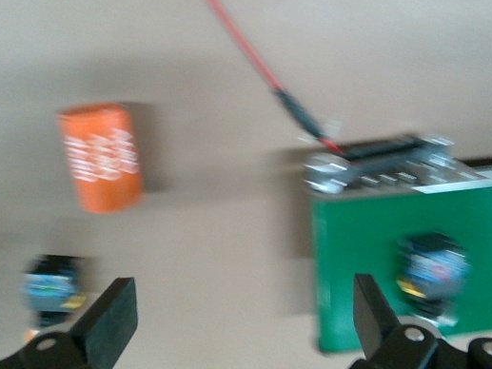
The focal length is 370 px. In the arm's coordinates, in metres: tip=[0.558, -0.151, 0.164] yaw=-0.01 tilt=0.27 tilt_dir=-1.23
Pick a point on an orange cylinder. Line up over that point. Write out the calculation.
Orange cylinder: pixel (99, 141)
Spot straight below the gripper: (239, 151)
Gap right in the picture ≈ -0.102 m
Gap up in the picture ≈ 0.028 m
Picture right, in the arm's axes = (cos(yaw), sin(yaw)) = (cos(-0.01), sin(-0.01)) = (1.000, -0.010)
Picture up, in the arm's axes = (-sin(yaw), cos(yaw)) = (0.010, 1.000)
Move = gap right · picture right + gap up · picture up = -0.102 · (1.000, -0.010) + 0.028 · (0.010, 1.000) = (-0.102, 0.029) m
New position = tip + move = (0.558, -0.151) + (-0.102, 0.029) = (0.456, -0.122) m
Distance to move = √((-0.102)² + 0.029²) = 0.106 m
Lined up before moving (within 0.02 m)? 0.106 ≥ 0.02, so no
